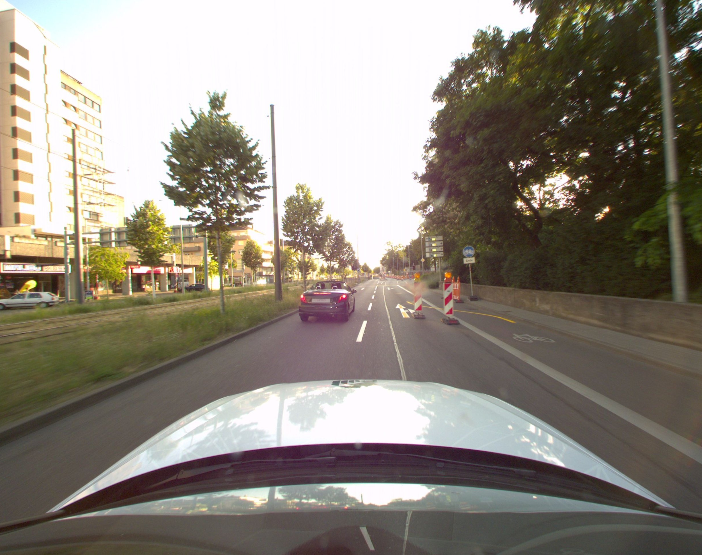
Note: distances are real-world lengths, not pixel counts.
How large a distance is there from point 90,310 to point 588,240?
21.7 m

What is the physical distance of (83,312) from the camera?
45.5 feet

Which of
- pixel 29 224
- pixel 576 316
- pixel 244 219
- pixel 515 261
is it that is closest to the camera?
pixel 576 316

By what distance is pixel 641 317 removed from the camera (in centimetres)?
587

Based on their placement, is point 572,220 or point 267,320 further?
point 572,220

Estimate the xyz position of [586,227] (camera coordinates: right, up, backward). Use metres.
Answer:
(7.35, 1.53, -8.70)

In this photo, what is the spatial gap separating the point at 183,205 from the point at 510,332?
9687 millimetres

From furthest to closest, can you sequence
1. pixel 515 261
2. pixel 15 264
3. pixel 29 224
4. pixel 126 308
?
pixel 29 224 → pixel 15 264 → pixel 126 308 → pixel 515 261

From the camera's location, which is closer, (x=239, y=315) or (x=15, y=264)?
(x=239, y=315)

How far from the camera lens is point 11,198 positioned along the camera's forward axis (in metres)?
35.9

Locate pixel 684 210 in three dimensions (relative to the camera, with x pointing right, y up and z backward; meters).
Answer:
(6.15, 1.21, -5.14)

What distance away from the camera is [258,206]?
342 inches

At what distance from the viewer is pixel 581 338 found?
6.27 m

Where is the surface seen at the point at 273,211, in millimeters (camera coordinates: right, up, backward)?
(-3867, 3246, -13745)

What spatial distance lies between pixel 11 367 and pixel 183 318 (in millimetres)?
4003

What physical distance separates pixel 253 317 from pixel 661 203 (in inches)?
397

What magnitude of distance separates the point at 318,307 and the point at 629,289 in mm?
9023

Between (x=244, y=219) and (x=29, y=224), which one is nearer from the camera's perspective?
(x=244, y=219)

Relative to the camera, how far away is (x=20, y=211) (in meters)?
35.9

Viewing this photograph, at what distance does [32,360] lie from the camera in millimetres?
4162

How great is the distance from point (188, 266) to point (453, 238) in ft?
167

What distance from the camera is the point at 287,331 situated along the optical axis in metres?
7.66

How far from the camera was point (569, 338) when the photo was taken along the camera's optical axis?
21.2 feet
